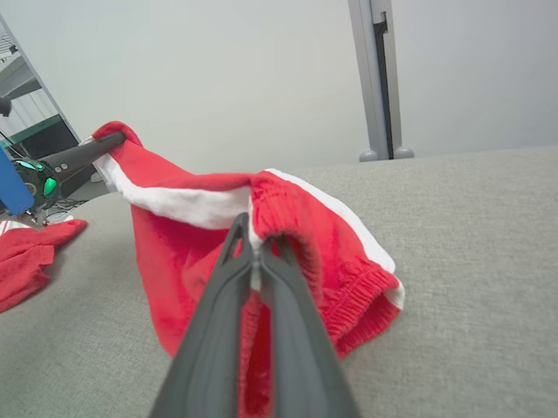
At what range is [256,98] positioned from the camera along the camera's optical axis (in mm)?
645

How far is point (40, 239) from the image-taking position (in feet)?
1.197

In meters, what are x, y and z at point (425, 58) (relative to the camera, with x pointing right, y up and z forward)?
(0.255, 0.262, 0.499)

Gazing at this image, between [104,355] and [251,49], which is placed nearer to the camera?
[104,355]

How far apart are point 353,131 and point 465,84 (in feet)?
0.687

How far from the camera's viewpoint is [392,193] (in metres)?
0.285

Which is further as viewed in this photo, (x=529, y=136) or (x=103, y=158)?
(x=529, y=136)

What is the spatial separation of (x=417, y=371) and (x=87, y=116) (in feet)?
3.538

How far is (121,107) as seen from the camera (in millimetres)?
798

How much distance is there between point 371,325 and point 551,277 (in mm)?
112

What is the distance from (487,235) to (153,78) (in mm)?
773

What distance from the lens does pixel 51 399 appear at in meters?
0.194

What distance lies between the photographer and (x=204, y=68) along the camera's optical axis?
2.110ft

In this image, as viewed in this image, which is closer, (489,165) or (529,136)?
(489,165)

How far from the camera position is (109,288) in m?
0.279

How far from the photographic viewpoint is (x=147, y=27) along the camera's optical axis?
2.057 feet

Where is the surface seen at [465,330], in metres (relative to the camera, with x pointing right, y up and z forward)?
(0.103, -0.067, 0.160)

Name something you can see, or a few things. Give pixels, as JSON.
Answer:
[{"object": "waistband", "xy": [180, 249]}]
